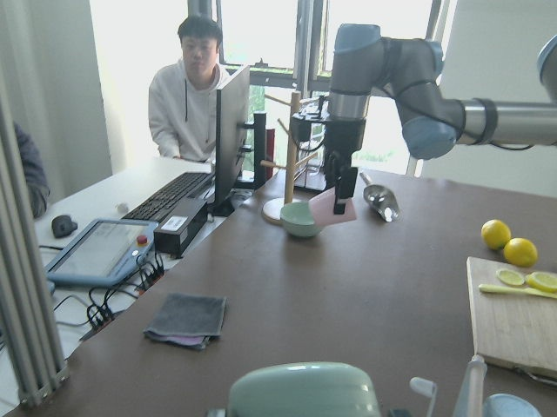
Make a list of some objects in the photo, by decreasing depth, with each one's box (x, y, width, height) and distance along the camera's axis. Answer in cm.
- black computer monitor: [210, 65, 40, 150]; 134.1 cm
- metal scoop: [360, 172, 39, 50]; 118.5 cm
- blue tablet controller: [45, 219, 113, 68]; 104.5 cm
- yellow lemon: [481, 219, 31, 30]; 99.5 cm
- yellow lemon: [503, 238, 35, 30]; 93.0 cm
- lemon slice: [496, 268, 29, 19]; 87.4 cm
- yellow knife: [479, 284, 78, 15]; 84.4 cm
- gray cloth: [144, 293, 82, 47]; 77.0 cm
- wooden cutting board: [467, 257, 90, 121]; 73.6 cm

